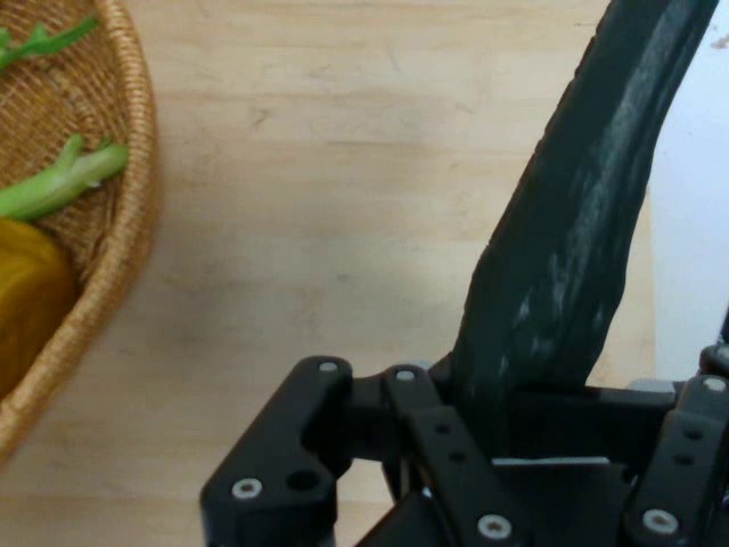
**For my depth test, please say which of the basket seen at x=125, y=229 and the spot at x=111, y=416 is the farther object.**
The spot at x=111, y=416.

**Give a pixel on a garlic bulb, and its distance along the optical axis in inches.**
Not in the image.

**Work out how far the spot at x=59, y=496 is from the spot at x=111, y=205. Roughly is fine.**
Around 5 inches.

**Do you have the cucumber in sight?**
Yes.

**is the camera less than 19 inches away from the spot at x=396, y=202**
Yes.

